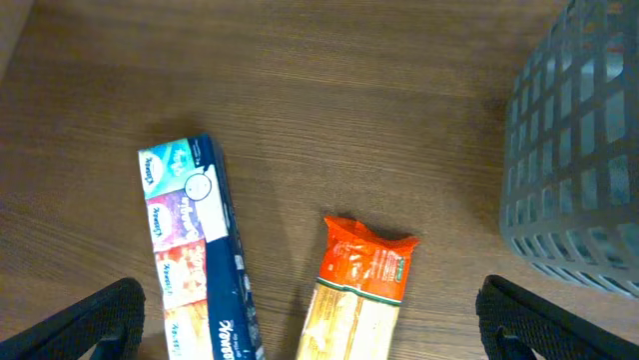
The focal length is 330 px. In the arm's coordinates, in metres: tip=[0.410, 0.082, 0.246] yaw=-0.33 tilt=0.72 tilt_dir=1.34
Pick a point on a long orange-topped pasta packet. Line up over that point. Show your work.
Long orange-topped pasta packet: pixel (360, 286)
Where the gripper would land: (338, 276)
Error right in the image ≈ 0.020 m
Error up in the image ≈ -0.009 m
Image right, in the arm's axes = (cos(yaw), sin(yaw)) = (cos(-0.33), sin(-0.33)) = (0.946, -0.324)
Image up, in the arm's axes = (-sin(yaw), cos(yaw)) = (0.324, 0.946)
Move = error right * image right + error up * image up = 0.020 * (0.946, -0.324) + (-0.009) * (0.324, 0.946) = (0.016, -0.015) m
Target = tip + move = (0.410, 0.082) + (0.016, -0.015) = (0.426, 0.067) m
Length of the move = sqrt(0.016^2 + (-0.015)^2) = 0.022 m
Lined up already (within 0.02 m)? 0.022 >= 0.02, so no
